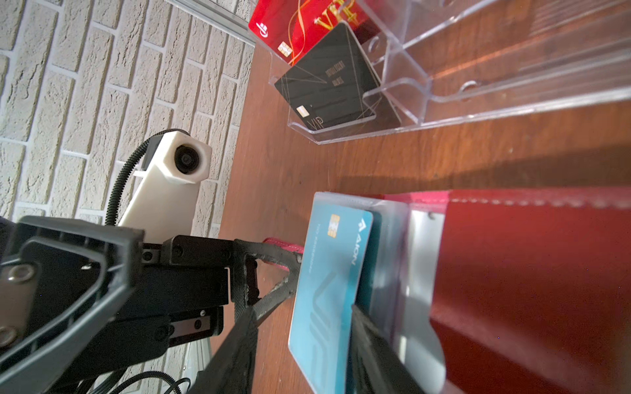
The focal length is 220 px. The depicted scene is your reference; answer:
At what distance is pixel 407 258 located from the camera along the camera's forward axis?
0.292 ft

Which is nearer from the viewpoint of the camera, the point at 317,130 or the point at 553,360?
the point at 553,360

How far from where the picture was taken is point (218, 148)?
0.618 metres

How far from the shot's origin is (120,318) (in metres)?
0.122

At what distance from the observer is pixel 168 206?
0.554 ft

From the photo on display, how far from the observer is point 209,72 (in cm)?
60.0

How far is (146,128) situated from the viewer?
0.537 m

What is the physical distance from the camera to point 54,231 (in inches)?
3.55

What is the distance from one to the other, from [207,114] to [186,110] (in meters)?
0.051

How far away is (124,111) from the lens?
1.693ft

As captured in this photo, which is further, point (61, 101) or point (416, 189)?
point (61, 101)

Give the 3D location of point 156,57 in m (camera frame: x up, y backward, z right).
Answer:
(0.308, -0.542, -0.354)

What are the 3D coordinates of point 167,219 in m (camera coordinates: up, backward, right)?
(-0.019, -0.169, -0.102)

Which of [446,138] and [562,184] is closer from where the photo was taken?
[562,184]

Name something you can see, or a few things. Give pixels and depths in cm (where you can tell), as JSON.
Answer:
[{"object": "teal credit card", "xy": [328, 283], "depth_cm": 11.2}, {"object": "clear acrylic tiered stand", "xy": [478, 81]}, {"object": "card holder", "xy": [529, 273], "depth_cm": 6.0}]

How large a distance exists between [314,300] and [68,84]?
667 mm

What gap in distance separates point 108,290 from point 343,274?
0.087 meters

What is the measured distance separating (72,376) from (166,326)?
0.041m
